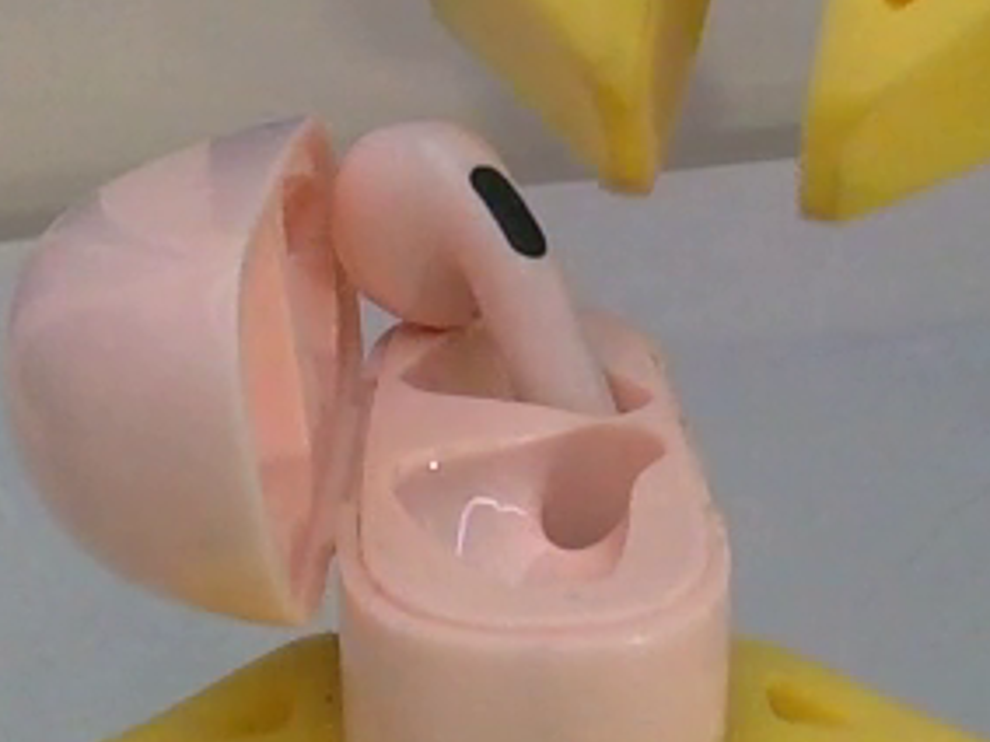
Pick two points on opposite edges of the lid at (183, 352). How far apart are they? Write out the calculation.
Actual size ≈ 2.8 cm
Edges: (183, 152), (183, 600)
Size in pixels = 600 − 152 = 448 px
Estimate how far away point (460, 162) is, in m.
0.086
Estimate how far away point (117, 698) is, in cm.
37.2
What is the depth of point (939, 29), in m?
0.090
